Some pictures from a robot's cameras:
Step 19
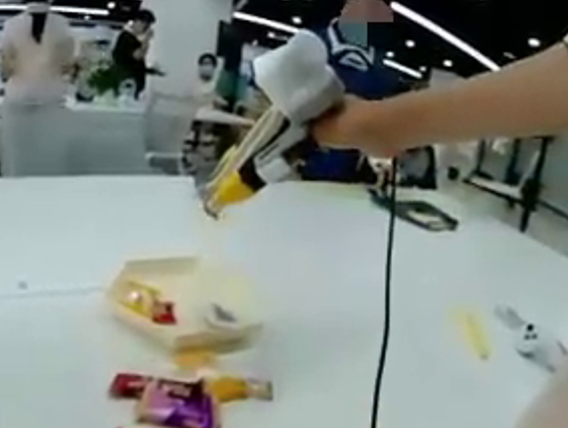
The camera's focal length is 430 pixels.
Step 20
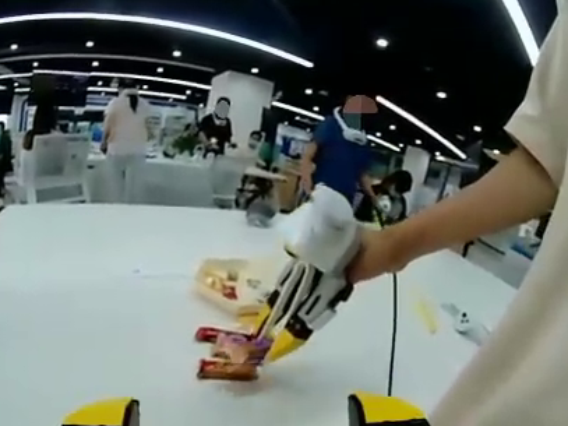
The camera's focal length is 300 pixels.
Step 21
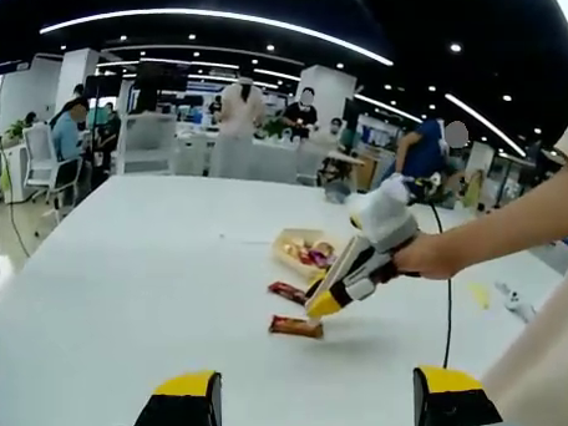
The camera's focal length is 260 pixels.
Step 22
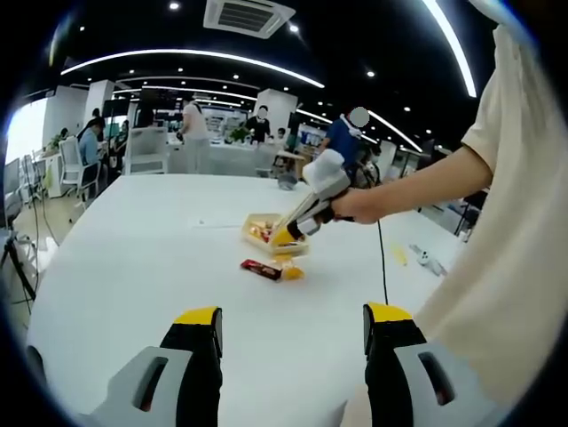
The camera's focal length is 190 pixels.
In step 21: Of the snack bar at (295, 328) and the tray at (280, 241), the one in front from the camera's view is the snack bar.
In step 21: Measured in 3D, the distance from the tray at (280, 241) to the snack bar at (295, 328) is 0.9 ft.
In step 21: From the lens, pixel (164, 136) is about 6.4 ft away.
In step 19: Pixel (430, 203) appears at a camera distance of 5.6 ft.
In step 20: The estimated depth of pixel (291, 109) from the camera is 19.5 ft.
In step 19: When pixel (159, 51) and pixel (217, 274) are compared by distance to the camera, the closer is pixel (217, 274).
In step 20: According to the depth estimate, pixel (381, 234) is 1.1 ft from the camera.
